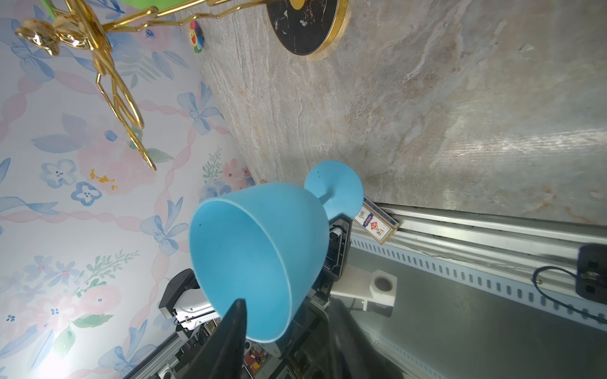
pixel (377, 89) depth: 31.8 cm
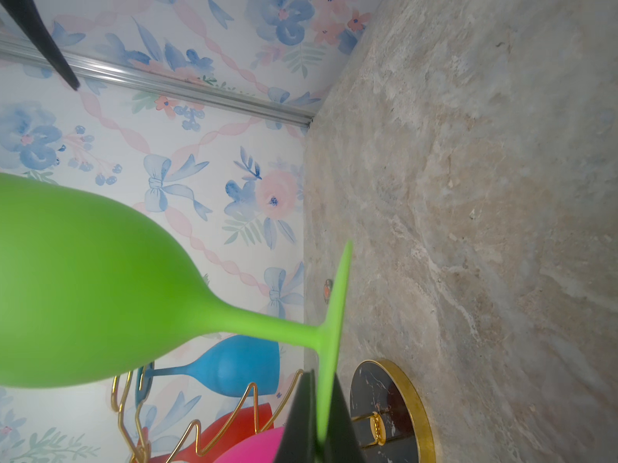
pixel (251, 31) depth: 58.0 cm
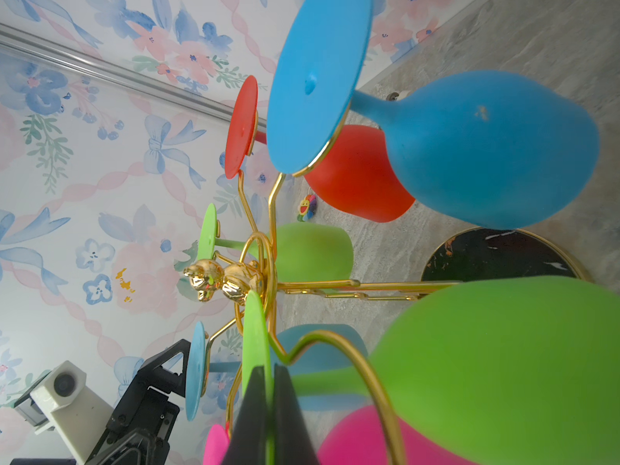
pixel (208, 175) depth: 68.1 cm
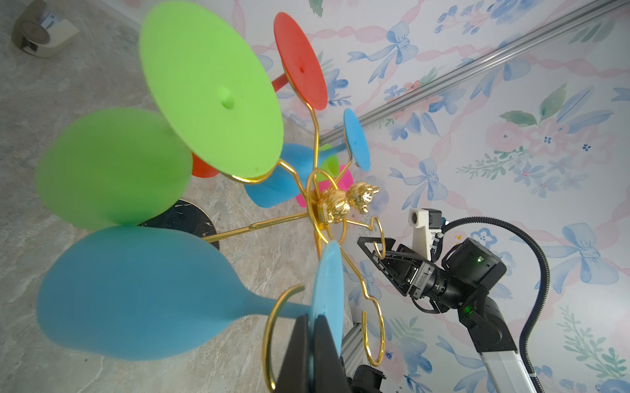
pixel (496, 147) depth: 67.5 cm
